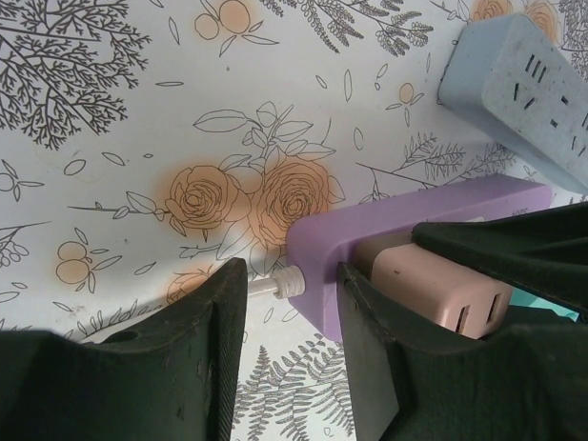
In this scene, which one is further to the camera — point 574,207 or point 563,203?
point 563,203

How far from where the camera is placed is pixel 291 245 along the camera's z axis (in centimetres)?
17.0

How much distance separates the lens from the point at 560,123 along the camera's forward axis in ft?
0.668

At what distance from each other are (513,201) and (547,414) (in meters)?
0.195

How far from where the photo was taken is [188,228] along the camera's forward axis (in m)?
0.147

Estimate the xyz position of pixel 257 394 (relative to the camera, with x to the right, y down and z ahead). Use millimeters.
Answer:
(-19, 92, 195)

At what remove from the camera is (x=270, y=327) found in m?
0.184

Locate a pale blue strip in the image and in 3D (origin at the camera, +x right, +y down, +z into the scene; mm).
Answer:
(519,77), at (106, -67, 175)

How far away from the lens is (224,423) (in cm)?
10.2

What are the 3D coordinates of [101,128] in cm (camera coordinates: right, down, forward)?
(-6.4, -3.1, 12.2)

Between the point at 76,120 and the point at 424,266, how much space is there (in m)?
0.126

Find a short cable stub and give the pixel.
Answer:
[273, 284]

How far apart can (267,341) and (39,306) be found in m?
0.100

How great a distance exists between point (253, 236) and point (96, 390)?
12.1 cm

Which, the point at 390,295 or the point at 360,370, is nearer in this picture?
the point at 360,370

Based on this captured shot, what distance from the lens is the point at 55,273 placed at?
12.9 cm

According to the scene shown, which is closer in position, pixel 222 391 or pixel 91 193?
pixel 222 391

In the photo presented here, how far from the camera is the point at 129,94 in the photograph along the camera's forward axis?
12.3 cm

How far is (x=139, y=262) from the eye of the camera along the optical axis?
0.142 meters
